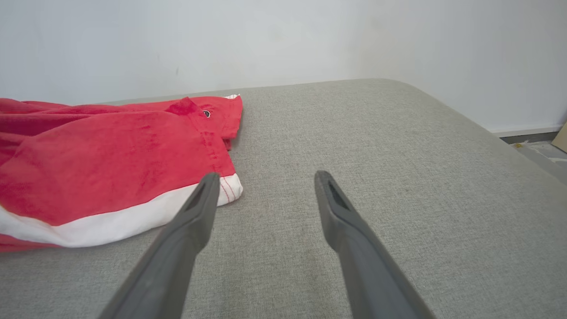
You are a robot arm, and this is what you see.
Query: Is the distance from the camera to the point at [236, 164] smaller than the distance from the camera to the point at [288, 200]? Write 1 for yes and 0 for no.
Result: 0
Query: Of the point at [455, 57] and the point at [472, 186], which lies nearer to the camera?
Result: point at [472, 186]
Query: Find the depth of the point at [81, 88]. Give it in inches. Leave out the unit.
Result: 21.8
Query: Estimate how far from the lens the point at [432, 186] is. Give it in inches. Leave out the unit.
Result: 8.7
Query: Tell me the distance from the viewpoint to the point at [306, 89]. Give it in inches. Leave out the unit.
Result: 16.2
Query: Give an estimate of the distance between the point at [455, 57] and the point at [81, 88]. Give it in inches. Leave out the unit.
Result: 37.4
